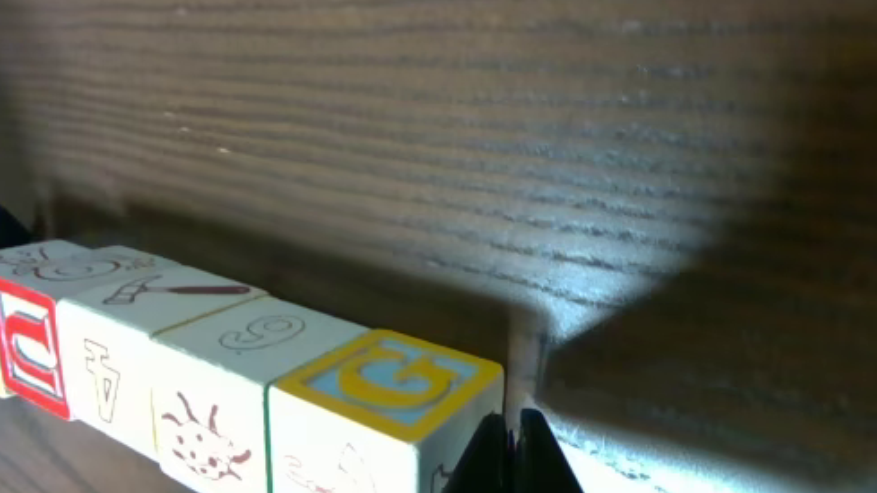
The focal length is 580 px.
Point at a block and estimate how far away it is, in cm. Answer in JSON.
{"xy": [223, 355], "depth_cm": 10.2}
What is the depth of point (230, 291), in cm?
13.0
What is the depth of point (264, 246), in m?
0.13
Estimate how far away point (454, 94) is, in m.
0.10
